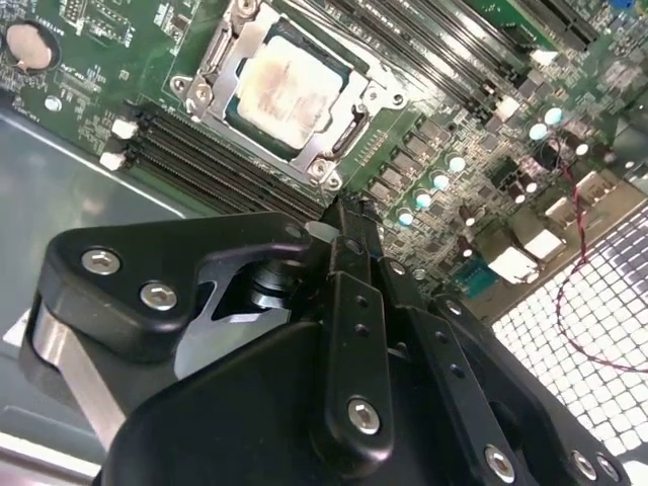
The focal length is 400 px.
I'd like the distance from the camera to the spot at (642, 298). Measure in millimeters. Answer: about 167 mm
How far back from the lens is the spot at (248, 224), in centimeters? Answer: about 10.3 cm
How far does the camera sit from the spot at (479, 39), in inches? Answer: about 7.1 in
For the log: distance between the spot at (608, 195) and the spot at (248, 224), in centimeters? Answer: about 19.4 cm
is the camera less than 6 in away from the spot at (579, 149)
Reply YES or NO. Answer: NO
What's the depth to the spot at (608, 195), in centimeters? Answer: about 20.3 cm
